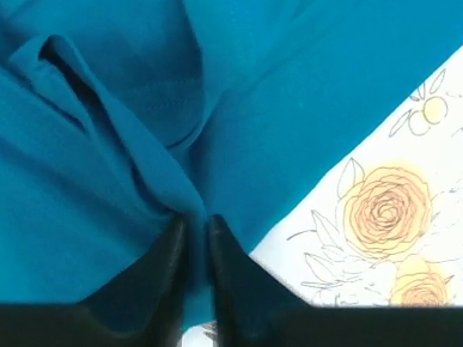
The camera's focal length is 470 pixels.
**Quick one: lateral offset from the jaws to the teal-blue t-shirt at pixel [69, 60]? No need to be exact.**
About 39 millimetres to the left, I think.

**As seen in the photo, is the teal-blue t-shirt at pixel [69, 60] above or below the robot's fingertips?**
The teal-blue t-shirt at pixel [69, 60] appears above the robot's fingertips in the photo.

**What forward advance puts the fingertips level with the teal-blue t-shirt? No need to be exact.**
The teal-blue t-shirt is 37 millimetres ahead.

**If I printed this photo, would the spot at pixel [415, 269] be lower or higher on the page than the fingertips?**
In the photo, the spot at pixel [415, 269] appears lower than the fingertips.

